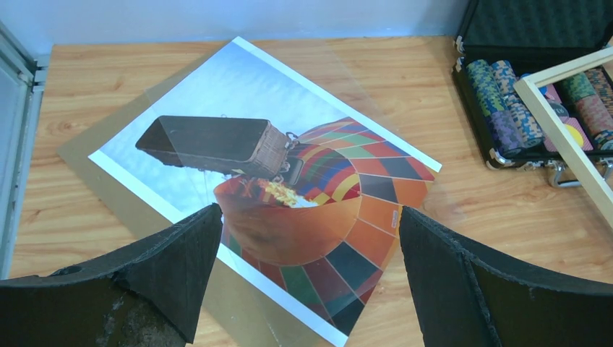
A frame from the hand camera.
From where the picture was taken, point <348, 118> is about 0.49m away.
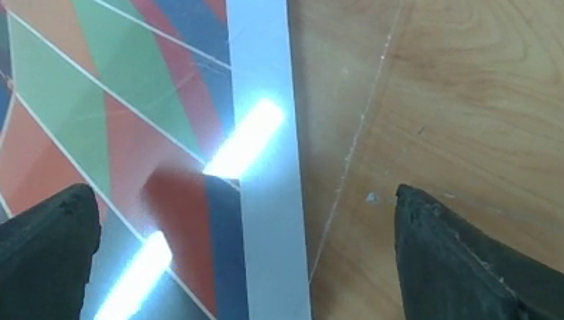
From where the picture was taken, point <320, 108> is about 0.16m away.
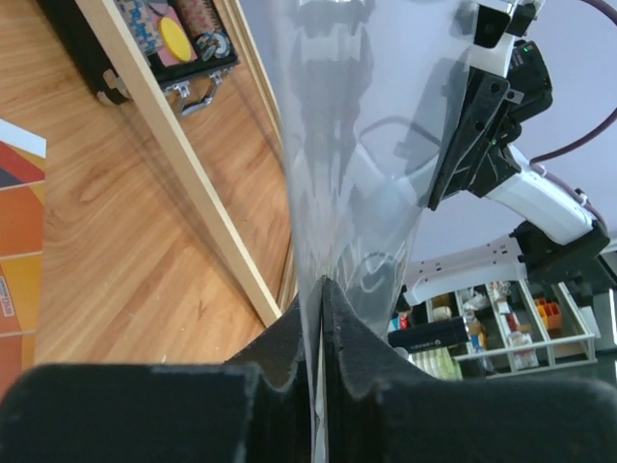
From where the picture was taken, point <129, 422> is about 0.03m away.
